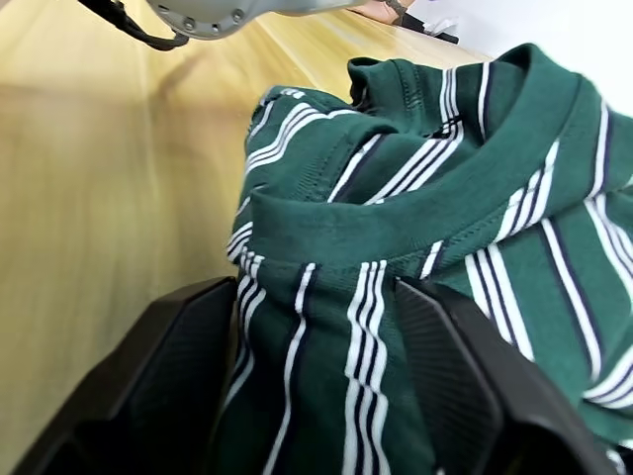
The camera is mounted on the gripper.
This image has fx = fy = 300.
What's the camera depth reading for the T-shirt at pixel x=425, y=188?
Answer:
104 millimetres.
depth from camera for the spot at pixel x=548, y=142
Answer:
102 millimetres.
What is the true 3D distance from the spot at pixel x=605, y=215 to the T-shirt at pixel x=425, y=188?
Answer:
65 millimetres.
